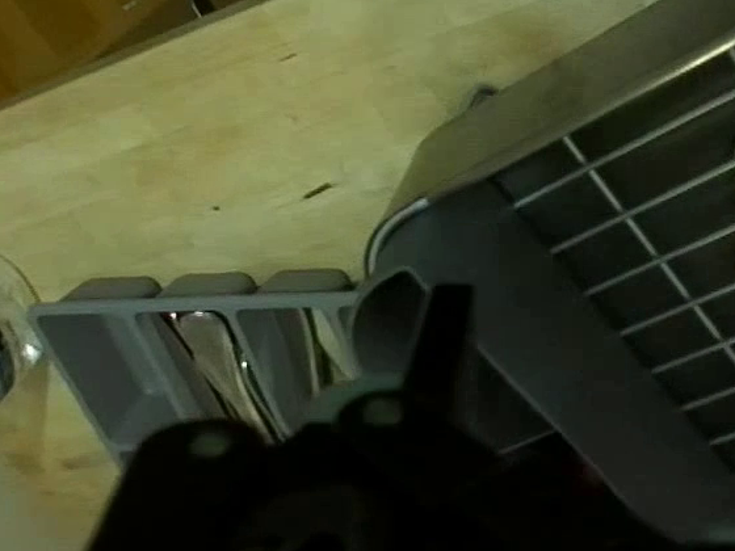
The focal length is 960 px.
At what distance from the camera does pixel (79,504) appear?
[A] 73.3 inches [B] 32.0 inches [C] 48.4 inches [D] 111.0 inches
[B]
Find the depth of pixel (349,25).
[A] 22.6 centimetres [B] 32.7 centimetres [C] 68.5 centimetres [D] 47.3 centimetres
[D]
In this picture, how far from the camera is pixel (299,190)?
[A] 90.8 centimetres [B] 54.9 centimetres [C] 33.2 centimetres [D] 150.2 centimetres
[B]
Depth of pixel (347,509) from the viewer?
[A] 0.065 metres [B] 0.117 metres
[B]
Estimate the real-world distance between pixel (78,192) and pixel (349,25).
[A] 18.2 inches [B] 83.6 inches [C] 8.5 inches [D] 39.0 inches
[C]
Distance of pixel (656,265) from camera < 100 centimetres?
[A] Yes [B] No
[A]
